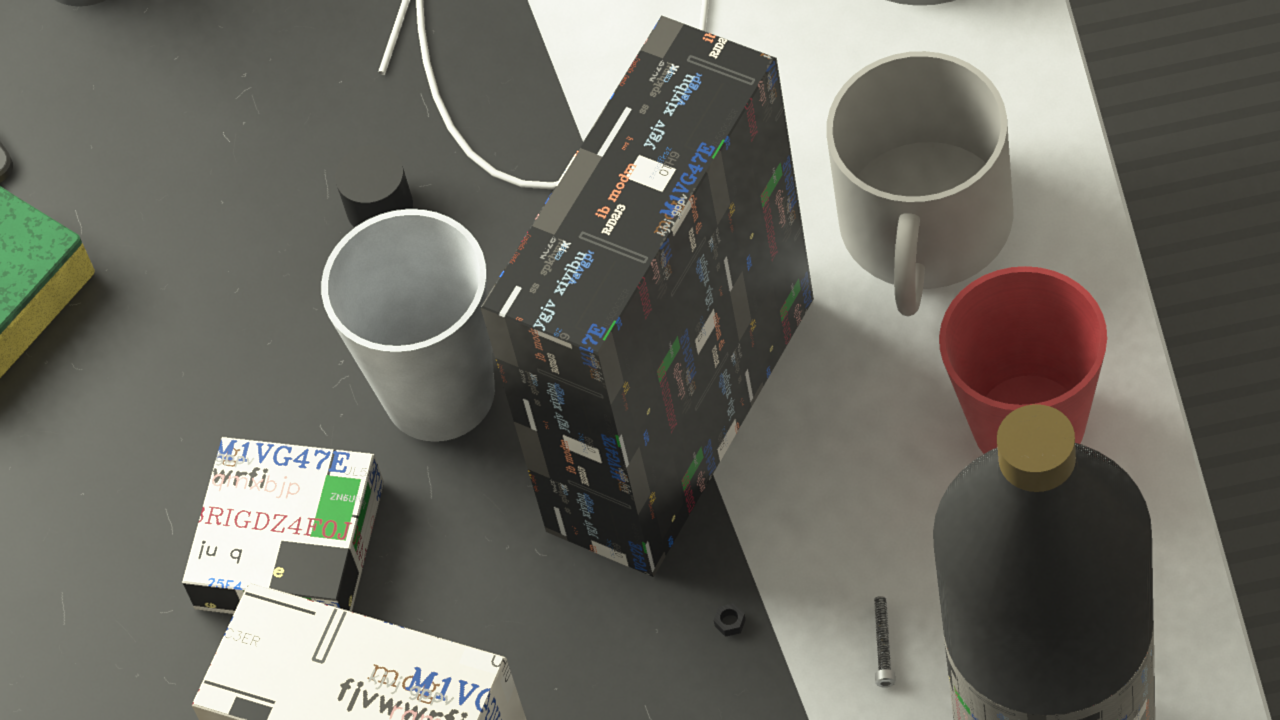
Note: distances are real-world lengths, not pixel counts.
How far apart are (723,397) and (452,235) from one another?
0.487 feet

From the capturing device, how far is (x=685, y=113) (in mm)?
1769

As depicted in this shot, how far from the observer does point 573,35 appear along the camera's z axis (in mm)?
2054

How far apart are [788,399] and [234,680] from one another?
0.310 metres

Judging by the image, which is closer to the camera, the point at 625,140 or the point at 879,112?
the point at 625,140

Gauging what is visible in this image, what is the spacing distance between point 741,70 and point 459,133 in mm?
286

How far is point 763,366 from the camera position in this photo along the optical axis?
1922 millimetres

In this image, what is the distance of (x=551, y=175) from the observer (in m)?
2.011

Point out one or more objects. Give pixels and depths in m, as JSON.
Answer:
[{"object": "bottle", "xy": [1046, 580], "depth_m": 1.580}, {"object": "box", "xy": [653, 294], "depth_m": 1.746}]

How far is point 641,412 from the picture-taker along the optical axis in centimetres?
178.8

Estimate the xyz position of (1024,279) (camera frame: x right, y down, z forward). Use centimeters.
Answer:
(17.9, -3.7, 186.1)

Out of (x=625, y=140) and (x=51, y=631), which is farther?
(x=51, y=631)

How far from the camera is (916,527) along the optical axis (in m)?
1.886

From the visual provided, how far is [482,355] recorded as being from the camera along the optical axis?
189.5 cm

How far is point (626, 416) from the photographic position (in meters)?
1.772

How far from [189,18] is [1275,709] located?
2.982ft

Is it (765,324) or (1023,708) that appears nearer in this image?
(1023,708)

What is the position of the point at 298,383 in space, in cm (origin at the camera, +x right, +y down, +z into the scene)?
(-16.8, 1.2, 196.7)
